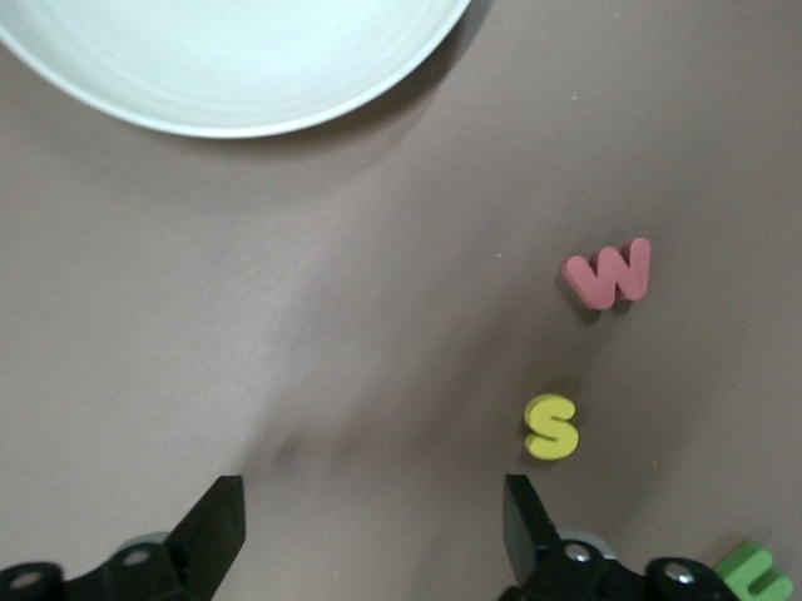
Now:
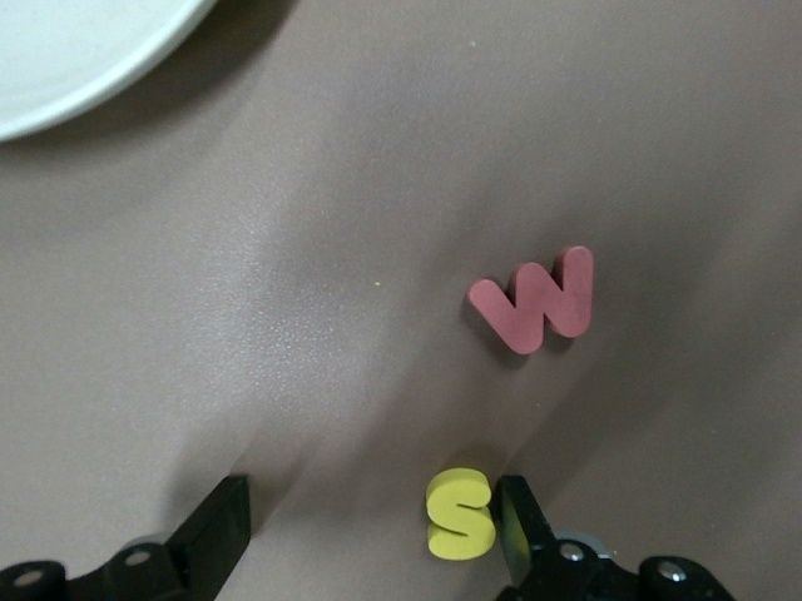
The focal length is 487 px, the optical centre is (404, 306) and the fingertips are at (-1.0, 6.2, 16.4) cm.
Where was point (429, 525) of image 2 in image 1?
[528, 434]
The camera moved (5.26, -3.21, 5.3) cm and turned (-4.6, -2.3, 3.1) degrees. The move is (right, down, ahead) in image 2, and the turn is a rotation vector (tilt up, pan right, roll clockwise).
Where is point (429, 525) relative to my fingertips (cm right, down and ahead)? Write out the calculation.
Same point in image 1: (528, 434)
Lens distortion: small
Corrected for the turn = (528, 434) rotated by (4.6, 2.3, -3.1) degrees = (552, 387)
Shift in y = 387 - 525 = -138 px
Pixels from centre = 387 - 306 = 81 px
Depth = (focal length × move down - pixels from centre × move ahead) / shift = (487 × (-3.21) - 81 × 5.3) / (-138) = (-1563.27 - 429.3) / (-138) = -1992.57 / (-138) = 14.4 cm
Right of the camera = (x - centre x) × depth / focal length = (429 - 404) × 14.4 / 487 = 0.7 cm
Down from the camera = (y - centre y) × depth / focal length = (525 - 306) × 14.4 / 487 = 6.5 cm
From the fingertips = (right, down, depth) - fingertips = (0.7, 6.5, 14.4) - (-1.0, 6.2, 16.4) = (1.7, 0.3, -2.0) cm
Between the fingers? yes
